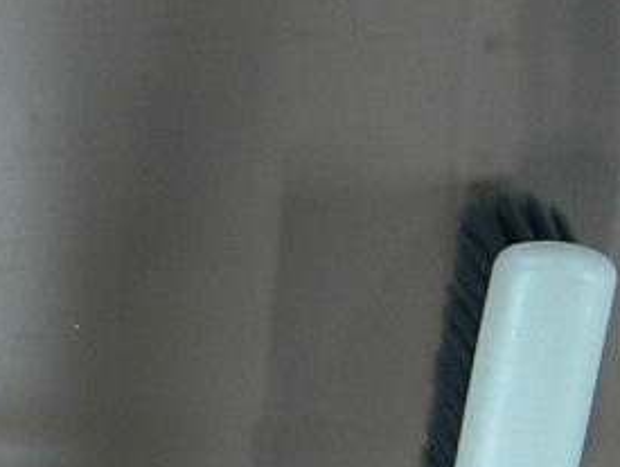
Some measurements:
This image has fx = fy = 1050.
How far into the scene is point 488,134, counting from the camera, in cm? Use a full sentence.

In this image, the depth of point 488,134 is roughly 38.1 centimeters.

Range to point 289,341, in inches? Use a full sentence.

From the lens, point 289,341 is about 15.3 inches away.

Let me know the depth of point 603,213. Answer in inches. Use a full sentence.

Along the camera's viewing axis, point 603,213 is 15.5 inches out.

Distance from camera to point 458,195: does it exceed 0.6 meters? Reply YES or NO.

NO

